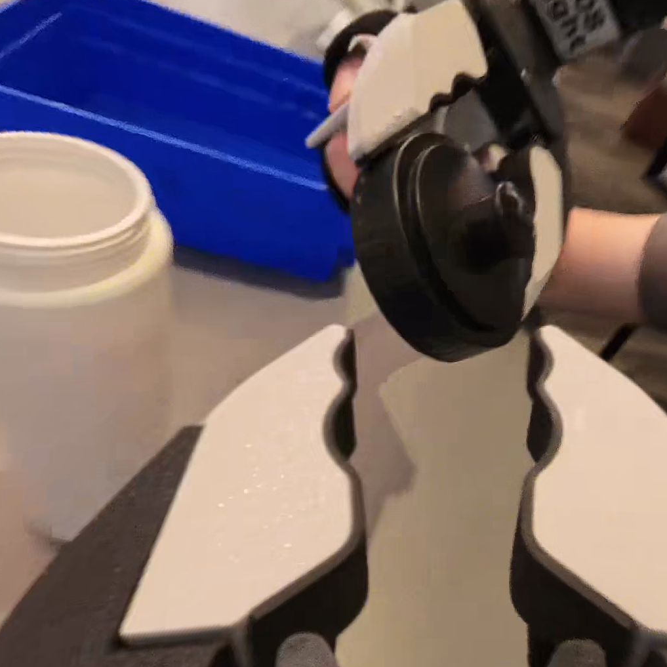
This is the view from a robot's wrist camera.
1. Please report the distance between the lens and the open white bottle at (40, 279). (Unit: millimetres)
186 mm
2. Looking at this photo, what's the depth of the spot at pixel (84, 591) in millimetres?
71 mm
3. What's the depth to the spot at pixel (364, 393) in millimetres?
421 mm
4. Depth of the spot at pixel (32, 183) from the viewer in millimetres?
218 mm
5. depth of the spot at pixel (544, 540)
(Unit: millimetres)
67 mm
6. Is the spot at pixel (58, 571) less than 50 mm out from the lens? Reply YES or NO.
NO
